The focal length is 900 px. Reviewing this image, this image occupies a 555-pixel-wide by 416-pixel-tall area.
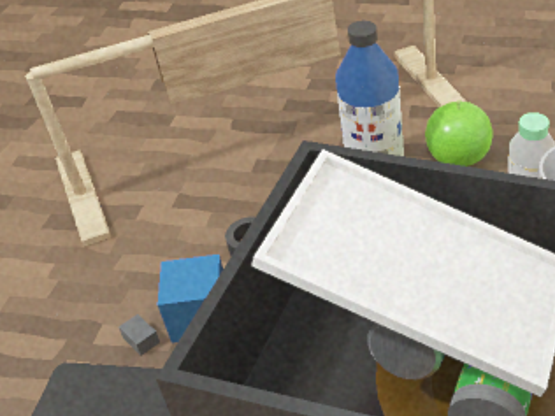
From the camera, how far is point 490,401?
69.1cm

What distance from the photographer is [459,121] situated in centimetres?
96.8

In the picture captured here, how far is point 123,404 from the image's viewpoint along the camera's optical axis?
2.733 feet

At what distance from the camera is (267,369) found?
2.761 feet

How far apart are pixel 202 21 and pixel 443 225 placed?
0.365 metres

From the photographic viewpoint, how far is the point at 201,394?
2.281 feet

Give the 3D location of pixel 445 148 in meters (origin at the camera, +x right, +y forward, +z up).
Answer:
(0.185, 0.976, 0.066)

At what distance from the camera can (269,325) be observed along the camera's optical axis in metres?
0.866

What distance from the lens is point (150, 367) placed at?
87.0 cm

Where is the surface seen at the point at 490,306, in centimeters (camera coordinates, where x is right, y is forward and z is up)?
(17.6, 72.4, -8.2)

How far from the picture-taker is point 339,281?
0.711 metres

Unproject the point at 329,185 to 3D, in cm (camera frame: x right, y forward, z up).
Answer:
(4.6, 78.7, 2.0)

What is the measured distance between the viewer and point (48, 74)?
953 mm
